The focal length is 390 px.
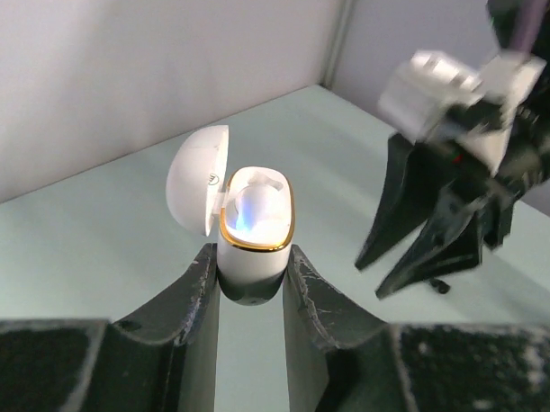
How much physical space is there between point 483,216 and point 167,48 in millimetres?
542

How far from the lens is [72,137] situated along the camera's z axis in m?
0.575

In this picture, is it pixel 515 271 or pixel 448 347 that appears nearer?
pixel 448 347

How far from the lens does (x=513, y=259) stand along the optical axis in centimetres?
62.8

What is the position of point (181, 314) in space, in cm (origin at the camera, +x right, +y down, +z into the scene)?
(-2.0, 2.3, 8.2)

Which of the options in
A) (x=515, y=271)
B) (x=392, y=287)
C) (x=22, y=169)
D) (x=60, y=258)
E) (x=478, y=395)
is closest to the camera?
(x=478, y=395)

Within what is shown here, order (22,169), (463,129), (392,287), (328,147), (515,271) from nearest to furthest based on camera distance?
(463,129) → (392,287) → (22,169) → (515,271) → (328,147)

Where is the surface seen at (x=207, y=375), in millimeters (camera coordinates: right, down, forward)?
(-16, 40, 90)

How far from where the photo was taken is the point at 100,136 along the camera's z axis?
610mm

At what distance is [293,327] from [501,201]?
17.9cm

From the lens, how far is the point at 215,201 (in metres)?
0.115

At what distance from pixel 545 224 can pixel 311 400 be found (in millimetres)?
790

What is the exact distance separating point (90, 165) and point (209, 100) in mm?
254

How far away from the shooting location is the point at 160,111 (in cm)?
67.1

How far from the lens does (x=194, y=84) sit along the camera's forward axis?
0.693 metres

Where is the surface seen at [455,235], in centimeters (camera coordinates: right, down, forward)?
(11.3, 1.8, 24.9)

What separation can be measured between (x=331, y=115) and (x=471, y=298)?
47.8 cm

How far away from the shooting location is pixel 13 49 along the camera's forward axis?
0.455 meters

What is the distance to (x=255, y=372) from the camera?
0.431 meters

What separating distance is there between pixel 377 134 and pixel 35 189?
65.3cm

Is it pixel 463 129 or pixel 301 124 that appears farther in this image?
pixel 301 124

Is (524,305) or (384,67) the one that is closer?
(524,305)

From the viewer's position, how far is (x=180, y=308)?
8.6 centimetres
